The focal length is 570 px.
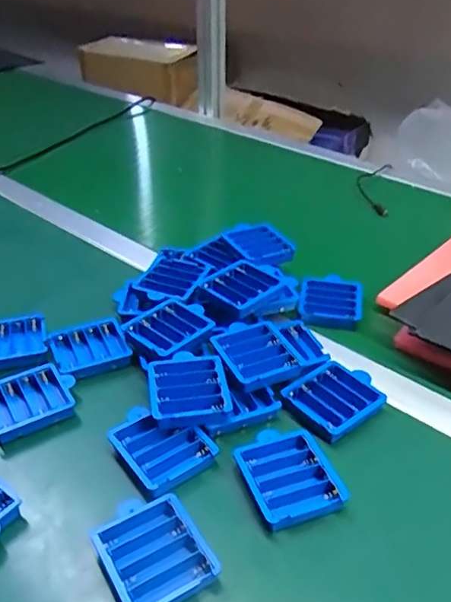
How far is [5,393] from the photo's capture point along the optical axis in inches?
19.74

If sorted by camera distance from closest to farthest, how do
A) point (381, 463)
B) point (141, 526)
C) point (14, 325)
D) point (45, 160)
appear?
1. point (141, 526)
2. point (381, 463)
3. point (14, 325)
4. point (45, 160)

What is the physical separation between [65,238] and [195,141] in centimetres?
57.9

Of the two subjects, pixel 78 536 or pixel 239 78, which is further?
pixel 239 78

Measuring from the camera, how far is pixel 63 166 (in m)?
1.160

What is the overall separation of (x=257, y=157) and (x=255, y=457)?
89.3 centimetres

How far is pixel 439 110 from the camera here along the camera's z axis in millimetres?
1384

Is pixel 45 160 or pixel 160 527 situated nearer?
pixel 160 527

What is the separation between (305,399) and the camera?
50.3 cm

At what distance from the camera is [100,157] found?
48.24 inches

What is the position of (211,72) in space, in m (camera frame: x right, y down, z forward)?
(-0.026, -0.421, 1.067)

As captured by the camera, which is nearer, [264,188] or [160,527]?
[160,527]

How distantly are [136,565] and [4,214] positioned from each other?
628 mm

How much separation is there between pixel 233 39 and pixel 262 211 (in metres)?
1.053

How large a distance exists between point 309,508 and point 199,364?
15.9cm

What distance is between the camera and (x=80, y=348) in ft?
1.869

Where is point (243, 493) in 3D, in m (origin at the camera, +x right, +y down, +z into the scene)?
(0.014, 0.144, 0.423)

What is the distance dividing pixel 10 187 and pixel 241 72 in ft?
4.960

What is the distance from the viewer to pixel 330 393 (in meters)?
0.509

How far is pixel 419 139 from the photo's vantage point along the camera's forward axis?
1.418 metres

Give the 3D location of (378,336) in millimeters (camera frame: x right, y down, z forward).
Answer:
(167, 39, 630)

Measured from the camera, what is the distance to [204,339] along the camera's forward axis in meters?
0.548

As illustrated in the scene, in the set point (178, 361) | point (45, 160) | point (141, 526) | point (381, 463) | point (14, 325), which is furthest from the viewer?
point (45, 160)
